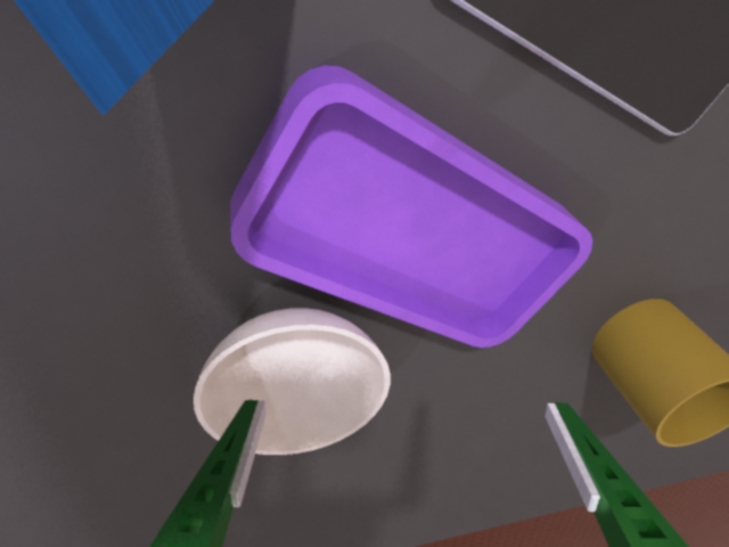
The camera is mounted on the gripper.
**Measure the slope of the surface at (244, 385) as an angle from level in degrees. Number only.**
44

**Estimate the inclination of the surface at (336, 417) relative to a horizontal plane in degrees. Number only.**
69

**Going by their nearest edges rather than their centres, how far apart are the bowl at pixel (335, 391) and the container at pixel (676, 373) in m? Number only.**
0.162

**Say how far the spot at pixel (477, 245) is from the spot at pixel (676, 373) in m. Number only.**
0.147

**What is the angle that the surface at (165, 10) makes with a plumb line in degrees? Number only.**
17

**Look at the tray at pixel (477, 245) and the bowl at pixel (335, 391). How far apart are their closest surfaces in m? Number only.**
0.011

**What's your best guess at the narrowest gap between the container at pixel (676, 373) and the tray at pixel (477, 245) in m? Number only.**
0.086

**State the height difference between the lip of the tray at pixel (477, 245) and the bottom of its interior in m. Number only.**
0.017

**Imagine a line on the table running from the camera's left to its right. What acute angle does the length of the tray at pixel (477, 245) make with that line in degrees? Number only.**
34

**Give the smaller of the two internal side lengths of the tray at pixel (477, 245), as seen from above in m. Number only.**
0.076

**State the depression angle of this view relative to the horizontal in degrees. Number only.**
51

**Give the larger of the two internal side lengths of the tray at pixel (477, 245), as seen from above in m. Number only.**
0.161

